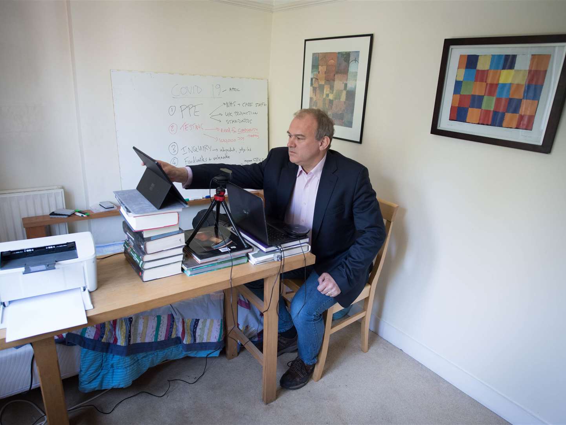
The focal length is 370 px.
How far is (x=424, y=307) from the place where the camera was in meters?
2.20

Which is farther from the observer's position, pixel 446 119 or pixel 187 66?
pixel 187 66

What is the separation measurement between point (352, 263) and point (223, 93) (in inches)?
68.3

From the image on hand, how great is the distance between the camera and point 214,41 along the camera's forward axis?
2721 millimetres

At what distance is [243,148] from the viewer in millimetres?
3020

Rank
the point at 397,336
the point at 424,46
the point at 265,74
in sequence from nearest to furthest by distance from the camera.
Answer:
the point at 424,46 → the point at 397,336 → the point at 265,74

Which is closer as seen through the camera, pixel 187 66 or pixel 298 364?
pixel 298 364

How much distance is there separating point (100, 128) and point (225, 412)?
6.23ft

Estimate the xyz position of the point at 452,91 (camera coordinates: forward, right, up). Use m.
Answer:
(1.86, 0.84, 0.60)

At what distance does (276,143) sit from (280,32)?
2.83ft

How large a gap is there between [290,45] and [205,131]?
0.92 m

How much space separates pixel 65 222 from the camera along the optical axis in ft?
7.64

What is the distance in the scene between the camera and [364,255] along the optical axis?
1.81 meters

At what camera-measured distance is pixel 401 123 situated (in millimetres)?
2125

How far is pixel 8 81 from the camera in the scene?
2088 mm

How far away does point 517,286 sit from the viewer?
1.77 m

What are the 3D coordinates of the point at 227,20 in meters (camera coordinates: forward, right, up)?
(2.73, -0.41, 1.43)

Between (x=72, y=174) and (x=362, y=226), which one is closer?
(x=362, y=226)

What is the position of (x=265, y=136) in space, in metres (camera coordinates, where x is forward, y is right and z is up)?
(3.10, -0.15, 0.64)

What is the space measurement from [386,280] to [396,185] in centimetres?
63

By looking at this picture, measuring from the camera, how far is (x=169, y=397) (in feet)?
6.17

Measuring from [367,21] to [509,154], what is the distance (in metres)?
1.16

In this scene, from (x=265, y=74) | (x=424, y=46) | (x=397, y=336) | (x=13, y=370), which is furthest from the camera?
(x=265, y=74)
